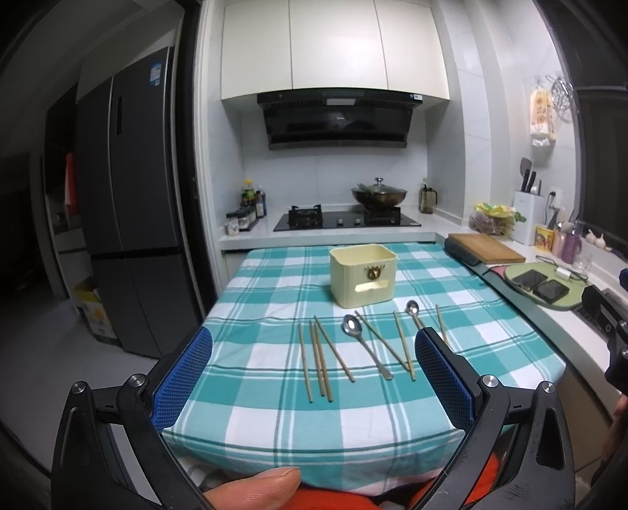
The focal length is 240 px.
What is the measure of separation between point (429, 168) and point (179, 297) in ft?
5.696

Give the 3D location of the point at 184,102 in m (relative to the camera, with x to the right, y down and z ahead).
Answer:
(-0.547, -0.675, 0.773)

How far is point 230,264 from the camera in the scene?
1128mm

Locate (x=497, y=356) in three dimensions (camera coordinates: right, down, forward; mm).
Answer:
(394, 204, 372)

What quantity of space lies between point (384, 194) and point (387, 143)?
52.6cm

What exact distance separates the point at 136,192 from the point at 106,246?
1.449 feet

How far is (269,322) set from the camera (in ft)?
1.890

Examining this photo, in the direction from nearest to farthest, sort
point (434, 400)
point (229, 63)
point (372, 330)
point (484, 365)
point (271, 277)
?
point (434, 400), point (484, 365), point (372, 330), point (271, 277), point (229, 63)

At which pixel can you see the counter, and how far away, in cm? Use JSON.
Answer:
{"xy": [392, 431], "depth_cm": 27.9}

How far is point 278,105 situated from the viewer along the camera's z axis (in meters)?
1.115

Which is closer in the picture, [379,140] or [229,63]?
[229,63]

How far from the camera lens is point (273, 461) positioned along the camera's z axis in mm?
256

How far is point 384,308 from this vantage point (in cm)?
60.4

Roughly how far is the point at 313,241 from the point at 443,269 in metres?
0.564

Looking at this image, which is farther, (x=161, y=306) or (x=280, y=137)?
(x=280, y=137)

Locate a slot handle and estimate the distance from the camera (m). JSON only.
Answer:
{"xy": [371, 286], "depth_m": 0.606}

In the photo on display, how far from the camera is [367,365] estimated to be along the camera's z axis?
42.5 centimetres

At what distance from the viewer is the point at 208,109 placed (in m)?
0.875

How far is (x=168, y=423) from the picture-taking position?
0.204ft
